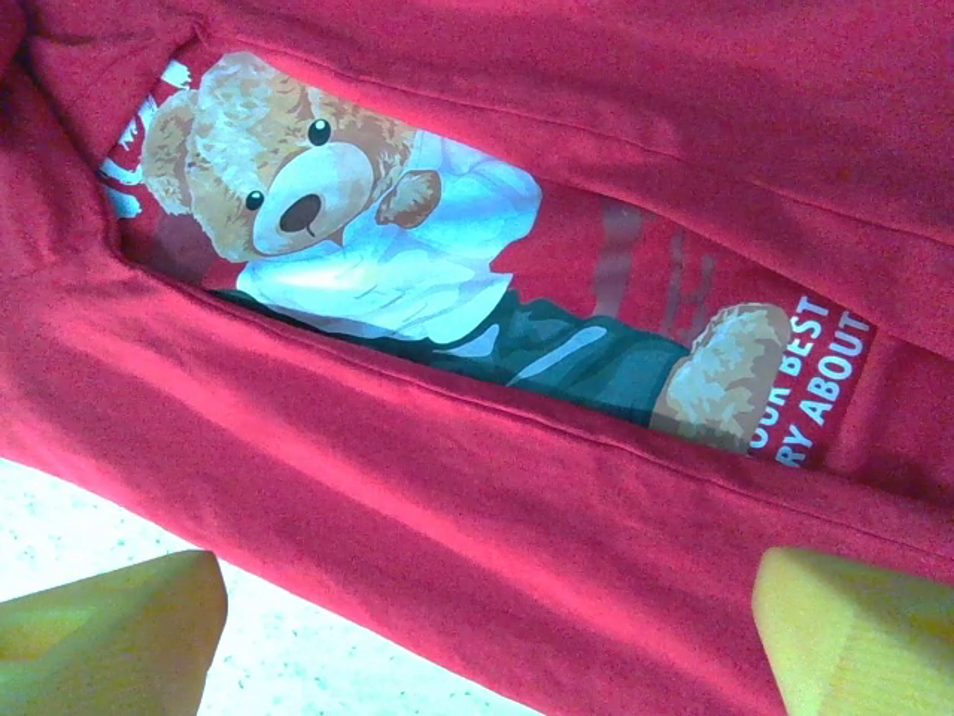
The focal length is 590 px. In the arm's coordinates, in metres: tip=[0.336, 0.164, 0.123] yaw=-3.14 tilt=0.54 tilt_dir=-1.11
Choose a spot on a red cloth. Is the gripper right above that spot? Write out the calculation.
Red cloth: pixel (558, 551)
Where the gripper would land: (564, 478)
Offset right in the picture ≈ -0.003 m
Offset up in the picture ≈ -0.025 m
Picture right, in the arm's axes = (cos(yaw), sin(yaw)) = (cos(-3.14), sin(-3.14)) = (-1.000, -0.002)
Picture up, in the arm's axes = (-sin(yaw), cos(yaw)) = (0.002, -1.000)
Move = offset right × picture right + offset up × picture up = -0.003 × (-1.000, -0.002) + (-0.025) × (0.002, -1.000) = (0.003, 0.025) m
New position = tip + move = (0.336, 0.164) + (0.003, 0.025) = (0.339, 0.189) m
Distance to move = √(0.003² + 0.025²) = 0.025 m
Lined up (within 0.02 m)? 0.025 ≥ 0.02, so no
